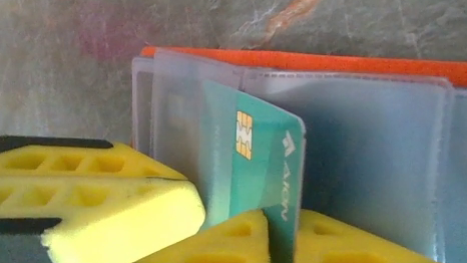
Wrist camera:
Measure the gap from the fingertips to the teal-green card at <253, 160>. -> 1.8 cm
